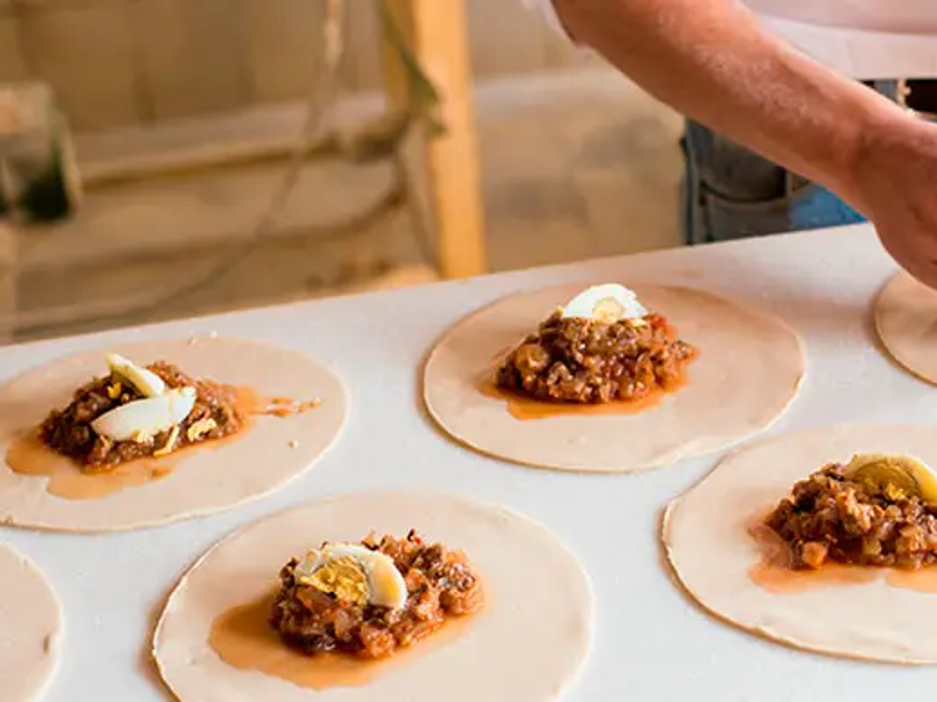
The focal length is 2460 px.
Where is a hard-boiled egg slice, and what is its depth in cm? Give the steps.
Pixel: (354, 574)
Edges: (300, 560), (407, 591)
Size in pixels = sqrt((407 - 300)^2 + (591 - 560)^2) = 111 px
Actual size: about 4.8 cm
Distance from the camera = focal length * actual size / size in pixels = 2460 * 4.8 / 111 = 106.4 cm
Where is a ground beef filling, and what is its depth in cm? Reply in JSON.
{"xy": [880, 526], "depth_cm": 109.7}
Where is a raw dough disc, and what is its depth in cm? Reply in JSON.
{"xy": [880, 605], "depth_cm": 107.7}
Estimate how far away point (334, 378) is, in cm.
124.3
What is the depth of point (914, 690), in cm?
103.1
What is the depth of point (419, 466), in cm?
118.3
